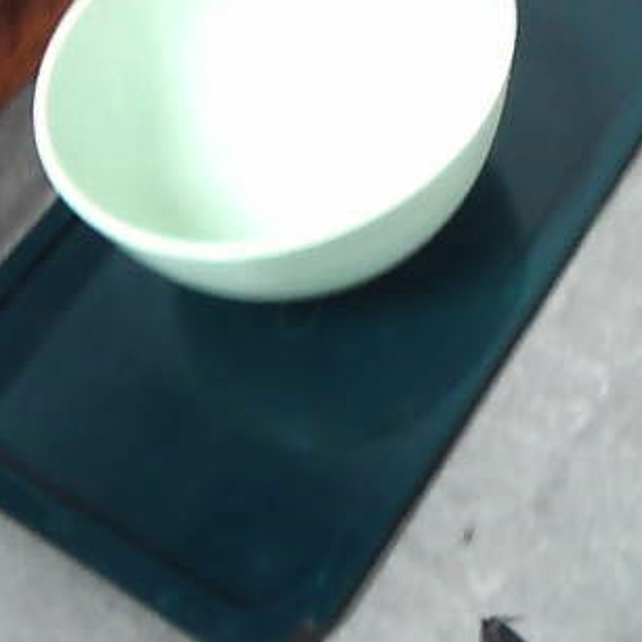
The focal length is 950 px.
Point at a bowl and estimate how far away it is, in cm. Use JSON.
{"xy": [269, 101], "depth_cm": 30.9}
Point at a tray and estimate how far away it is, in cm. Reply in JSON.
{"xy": [227, 458], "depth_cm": 27.3}
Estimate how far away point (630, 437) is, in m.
0.260
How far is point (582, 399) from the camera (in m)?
0.267
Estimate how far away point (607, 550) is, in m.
0.248
